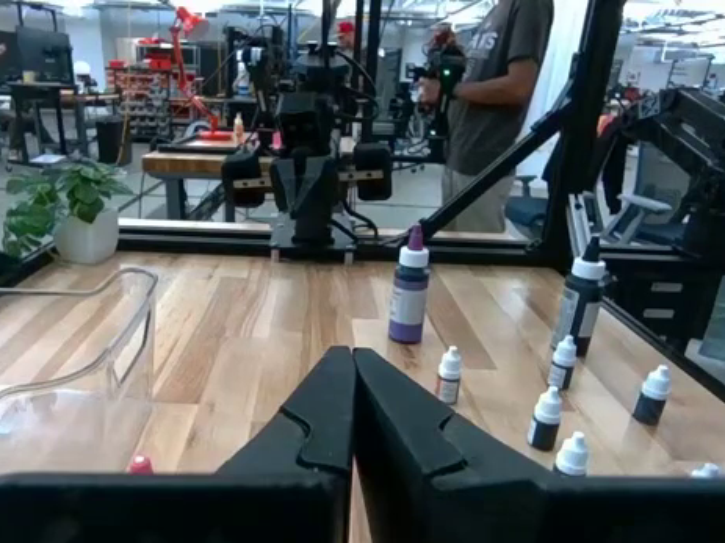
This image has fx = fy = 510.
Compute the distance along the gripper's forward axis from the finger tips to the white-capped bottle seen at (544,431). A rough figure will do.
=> Roughly 23 centimeters.
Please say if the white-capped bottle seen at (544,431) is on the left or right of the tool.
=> Right.
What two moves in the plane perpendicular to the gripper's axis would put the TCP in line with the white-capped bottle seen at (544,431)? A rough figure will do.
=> 17 centimeters right, 18 centimeters down.
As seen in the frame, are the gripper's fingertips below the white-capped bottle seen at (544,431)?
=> No.
